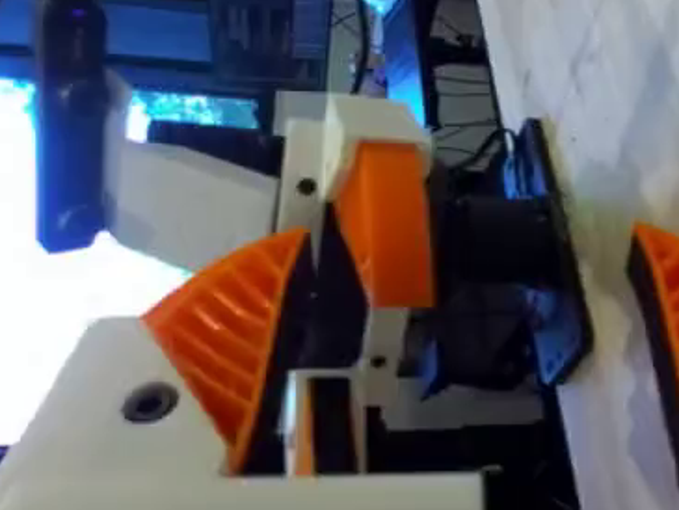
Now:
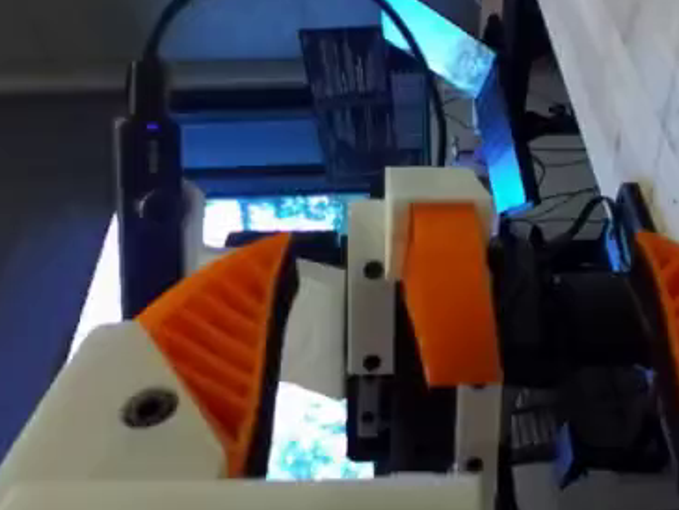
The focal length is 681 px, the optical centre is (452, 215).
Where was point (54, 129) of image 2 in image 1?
out of view
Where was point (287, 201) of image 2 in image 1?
[160, 98]
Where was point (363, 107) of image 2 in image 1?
[262, 8]
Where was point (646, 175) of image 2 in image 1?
[549, 113]
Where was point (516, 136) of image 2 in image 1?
[423, 62]
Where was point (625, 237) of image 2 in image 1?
[524, 171]
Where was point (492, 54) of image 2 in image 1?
out of view
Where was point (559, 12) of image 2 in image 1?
out of view
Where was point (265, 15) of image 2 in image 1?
out of view
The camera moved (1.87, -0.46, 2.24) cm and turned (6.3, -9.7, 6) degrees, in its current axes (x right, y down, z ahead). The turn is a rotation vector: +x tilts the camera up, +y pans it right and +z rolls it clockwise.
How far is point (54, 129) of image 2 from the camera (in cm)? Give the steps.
In image 1: out of view, so can't triangulate
Estimated depth ≈ 389.1 cm
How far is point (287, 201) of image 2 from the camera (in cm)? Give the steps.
In image 1: (160, 98)
Lens distortion: small
With the camera's turn undone = (160, 98) rotated by (-6.3, 9.7, -6) degrees = (285, 202)
Parallax in x = 285 − 287 = -2 px, too small to triangulate
Estimated depth ≈ 423.0 cm
